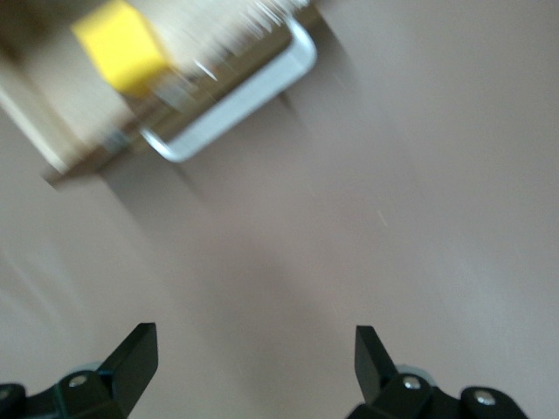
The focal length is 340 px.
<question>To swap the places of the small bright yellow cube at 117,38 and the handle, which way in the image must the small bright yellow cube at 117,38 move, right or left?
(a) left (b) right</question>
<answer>(b) right</answer>
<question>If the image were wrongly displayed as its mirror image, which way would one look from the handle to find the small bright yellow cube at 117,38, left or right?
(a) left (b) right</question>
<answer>(b) right</answer>
